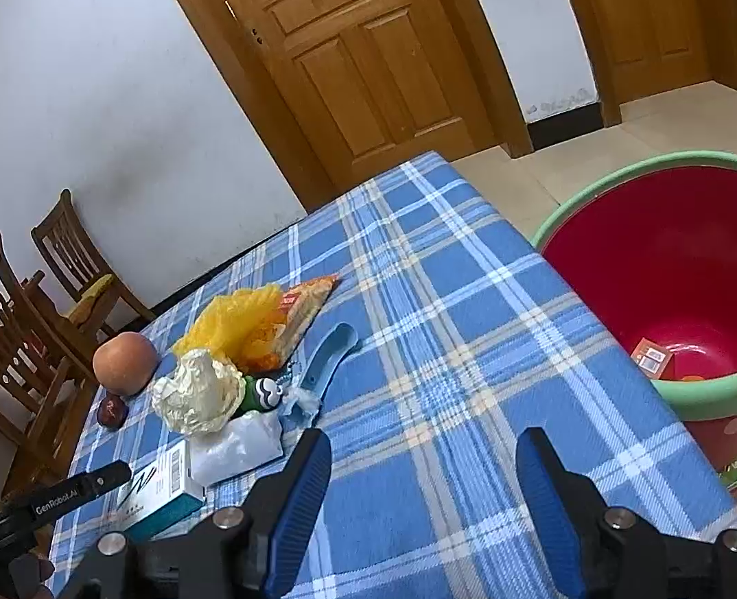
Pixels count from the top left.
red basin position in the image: (695, 293)
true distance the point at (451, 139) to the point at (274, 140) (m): 0.786
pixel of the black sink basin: not in this picture
